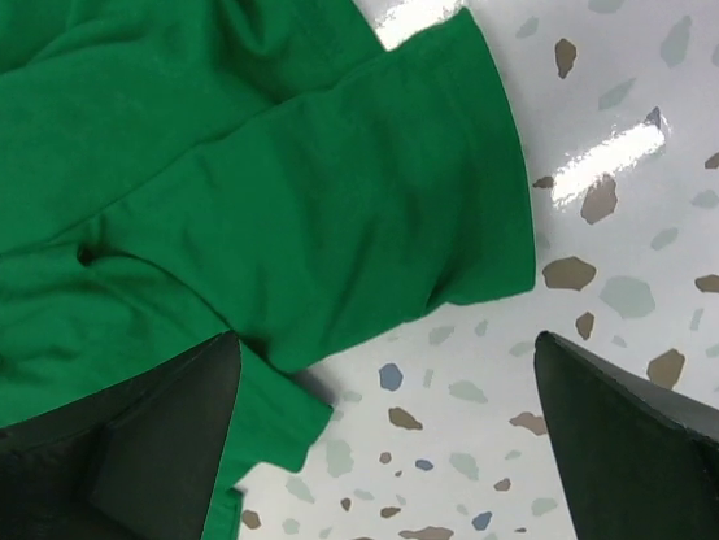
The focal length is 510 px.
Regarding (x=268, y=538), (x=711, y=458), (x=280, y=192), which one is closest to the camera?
(x=711, y=458)

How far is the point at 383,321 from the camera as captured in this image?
0.218m

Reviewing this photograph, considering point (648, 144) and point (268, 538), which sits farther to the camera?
point (268, 538)

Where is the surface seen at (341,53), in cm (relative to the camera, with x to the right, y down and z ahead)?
(-0.6, -8.1, 19.3)

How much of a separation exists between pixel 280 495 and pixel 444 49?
24.9 cm

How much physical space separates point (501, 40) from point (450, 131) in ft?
0.118

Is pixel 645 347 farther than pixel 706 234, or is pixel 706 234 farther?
pixel 645 347

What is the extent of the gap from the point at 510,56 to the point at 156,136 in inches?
5.61

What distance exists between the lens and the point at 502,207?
197 millimetres

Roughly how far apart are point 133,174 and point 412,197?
119 mm

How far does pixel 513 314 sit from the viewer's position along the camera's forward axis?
222 mm

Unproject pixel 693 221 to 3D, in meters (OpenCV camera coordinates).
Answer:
(0.131, -0.019, 0.192)

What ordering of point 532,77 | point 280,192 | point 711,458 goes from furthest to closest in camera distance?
1. point 280,192
2. point 532,77
3. point 711,458

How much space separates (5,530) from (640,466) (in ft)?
0.305

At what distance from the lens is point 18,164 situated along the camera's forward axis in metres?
0.216

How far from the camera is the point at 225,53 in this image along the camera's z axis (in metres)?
0.185

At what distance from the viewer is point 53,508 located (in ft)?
0.228

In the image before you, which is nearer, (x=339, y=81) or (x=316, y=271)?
(x=339, y=81)

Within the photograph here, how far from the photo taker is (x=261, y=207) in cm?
21.6

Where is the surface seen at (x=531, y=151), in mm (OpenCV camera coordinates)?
(67, -46, 194)

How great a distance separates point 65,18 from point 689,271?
26.6 cm

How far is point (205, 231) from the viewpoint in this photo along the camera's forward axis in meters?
0.228

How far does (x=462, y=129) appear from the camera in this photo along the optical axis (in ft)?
0.634
